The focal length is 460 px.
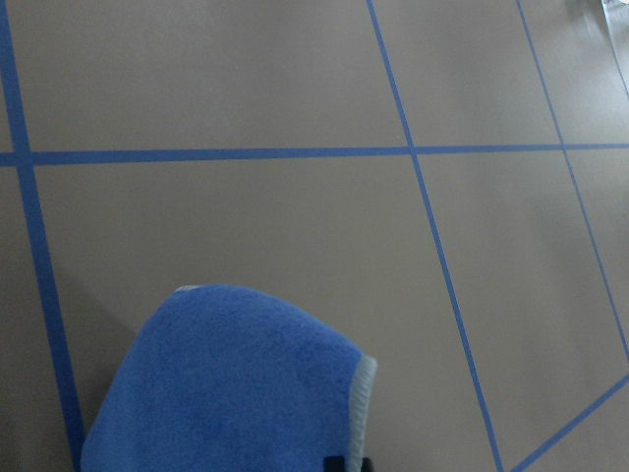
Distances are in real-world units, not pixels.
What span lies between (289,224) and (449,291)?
224mm

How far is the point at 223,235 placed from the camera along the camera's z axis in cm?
38.7

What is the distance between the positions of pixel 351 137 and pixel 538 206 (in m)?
0.36

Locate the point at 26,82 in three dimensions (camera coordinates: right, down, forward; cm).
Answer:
(-20.7, -11.2, 32.6)

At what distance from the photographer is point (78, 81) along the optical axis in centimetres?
34.7

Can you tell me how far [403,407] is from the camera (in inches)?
17.96

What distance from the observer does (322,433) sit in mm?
162

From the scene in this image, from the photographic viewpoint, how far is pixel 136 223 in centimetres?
34.8

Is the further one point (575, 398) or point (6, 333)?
point (575, 398)

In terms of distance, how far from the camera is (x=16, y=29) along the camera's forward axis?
33.0cm

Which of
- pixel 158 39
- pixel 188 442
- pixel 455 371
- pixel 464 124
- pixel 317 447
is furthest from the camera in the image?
pixel 464 124

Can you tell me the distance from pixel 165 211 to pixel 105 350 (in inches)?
4.42

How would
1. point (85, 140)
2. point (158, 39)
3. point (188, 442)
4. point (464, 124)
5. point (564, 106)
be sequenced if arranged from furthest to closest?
1. point (564, 106)
2. point (464, 124)
3. point (158, 39)
4. point (85, 140)
5. point (188, 442)

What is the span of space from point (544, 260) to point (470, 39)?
349mm

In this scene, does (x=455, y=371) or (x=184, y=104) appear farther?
(x=455, y=371)

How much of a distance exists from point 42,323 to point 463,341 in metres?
0.42

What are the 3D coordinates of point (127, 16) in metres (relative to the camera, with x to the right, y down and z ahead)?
(-0.157, -0.187, 0.382)

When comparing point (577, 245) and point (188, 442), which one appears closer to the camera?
point (188, 442)

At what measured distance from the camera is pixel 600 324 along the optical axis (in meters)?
0.72

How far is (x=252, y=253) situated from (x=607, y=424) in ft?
2.02

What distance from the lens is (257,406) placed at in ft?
0.58

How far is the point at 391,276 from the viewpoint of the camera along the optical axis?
0.49 m

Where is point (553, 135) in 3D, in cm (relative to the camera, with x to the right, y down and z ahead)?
(40.8, -17.7, 78.1)
